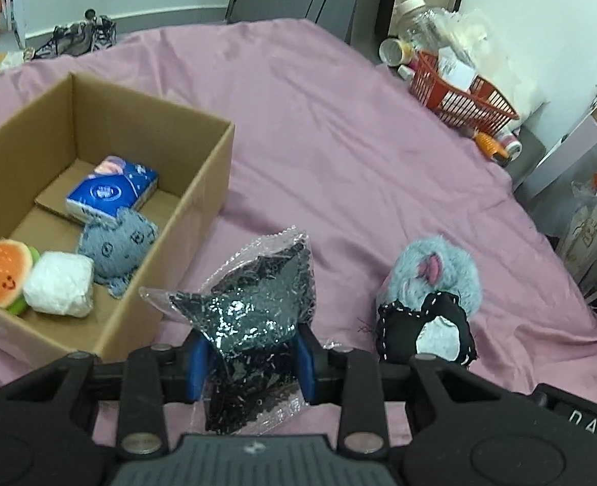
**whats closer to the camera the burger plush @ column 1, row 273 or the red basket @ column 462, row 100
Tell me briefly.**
Should be the burger plush.

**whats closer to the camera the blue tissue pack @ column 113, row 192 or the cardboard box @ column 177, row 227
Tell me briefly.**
Should be the cardboard box.

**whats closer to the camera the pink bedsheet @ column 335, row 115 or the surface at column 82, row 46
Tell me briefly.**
Should be the pink bedsheet @ column 335, row 115.

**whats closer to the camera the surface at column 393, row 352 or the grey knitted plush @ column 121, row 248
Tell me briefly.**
Should be the surface at column 393, row 352.

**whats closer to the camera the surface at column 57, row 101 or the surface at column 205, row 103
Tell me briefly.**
Should be the surface at column 57, row 101.

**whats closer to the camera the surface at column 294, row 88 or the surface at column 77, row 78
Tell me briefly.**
Should be the surface at column 77, row 78.

